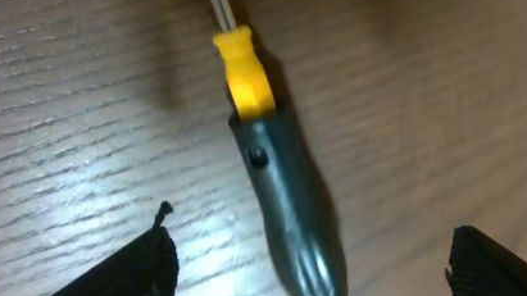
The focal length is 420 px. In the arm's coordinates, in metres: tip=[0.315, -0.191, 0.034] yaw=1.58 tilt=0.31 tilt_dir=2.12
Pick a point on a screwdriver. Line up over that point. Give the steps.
Screwdriver: at (290, 189)
Spot straight below the gripper: (284, 204)
Offset right in the picture: about 0.002 m
Offset up in the picture: about 0.005 m
Picture right, in the arm's axes = (cos(yaw), sin(yaw)) = (cos(1.58), sin(1.58)) = (-0.009, 1.000)
Picture up, in the arm's axes = (-sin(yaw), cos(yaw)) = (-1.000, -0.009)
Move = offset right * picture right + offset up * picture up = 0.002 * (-0.009, 1.000) + 0.005 * (-1.000, -0.009) = (-0.005, 0.002) m
Goal = tip + move = (0.315, -0.191) + (-0.005, 0.002) = (0.310, -0.189) m
Distance to move = sqrt((-0.005)^2 + 0.002^2) = 0.005 m
Lined up before moving (within 0.02 m)? 0.005 < 0.02, so yes
